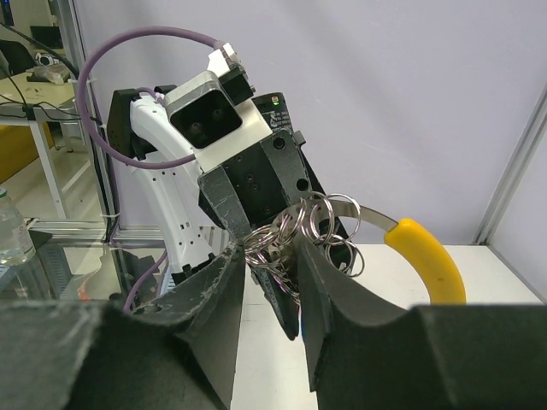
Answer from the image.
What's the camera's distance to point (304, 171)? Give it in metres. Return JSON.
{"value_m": 0.211}
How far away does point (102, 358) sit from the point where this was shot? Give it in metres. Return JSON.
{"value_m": 0.033}
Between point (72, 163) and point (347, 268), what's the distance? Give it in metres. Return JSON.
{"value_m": 3.080}
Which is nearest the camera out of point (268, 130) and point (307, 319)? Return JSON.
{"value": "point (307, 319)"}
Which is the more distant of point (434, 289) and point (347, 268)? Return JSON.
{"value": "point (347, 268)"}
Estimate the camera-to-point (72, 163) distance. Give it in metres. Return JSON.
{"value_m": 2.735}
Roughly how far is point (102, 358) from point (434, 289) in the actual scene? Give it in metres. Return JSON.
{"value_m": 0.161}
